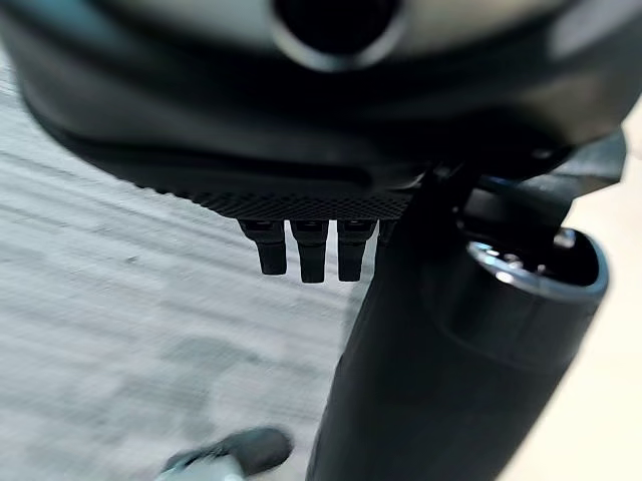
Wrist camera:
<question>how far away is the surface at column 269, row 414 from the surface at column 313, row 207
(Unit: millimetres) Leave out the unit.</question>
<answer>570</answer>
<question>Depth reading at the surface at column 231, row 260? (Unit: millimetres) Leave out the unit.</question>
<answer>608</answer>
<question>Quick one: depth of the surface at column 313, row 207? (Unit: millimetres) Leave out the unit.</question>
<answer>84</answer>
<question>Could you estimate how far the surface at column 388, row 208 is from the camera? (Unit: millimetres) Leave out the unit.</question>
<answer>81</answer>
<question>Is the surface at column 269, row 414 out past 200 mm from the camera?</question>
<answer>Yes</answer>
<question>Depth reading at the surface at column 159, row 441? (Unit: millimetres) Leave out the unit.</question>
<answer>503</answer>
<question>Checking: how far is the surface at column 356, row 195 from my camera right now? (Unit: millimetres) Leave out the unit.</question>
<answer>71</answer>
